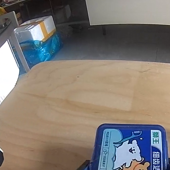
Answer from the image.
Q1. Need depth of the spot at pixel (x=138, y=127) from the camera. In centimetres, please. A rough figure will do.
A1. Around 12 centimetres

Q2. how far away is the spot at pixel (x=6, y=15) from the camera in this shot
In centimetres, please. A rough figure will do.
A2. Around 127 centimetres

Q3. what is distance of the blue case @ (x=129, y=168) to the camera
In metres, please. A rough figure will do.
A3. Around 0.10 metres

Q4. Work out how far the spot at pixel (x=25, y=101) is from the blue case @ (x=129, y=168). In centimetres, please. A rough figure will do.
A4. Around 22 centimetres

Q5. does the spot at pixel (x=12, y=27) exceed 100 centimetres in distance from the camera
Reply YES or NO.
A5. NO

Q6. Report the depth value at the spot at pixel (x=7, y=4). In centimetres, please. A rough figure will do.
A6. Around 130 centimetres

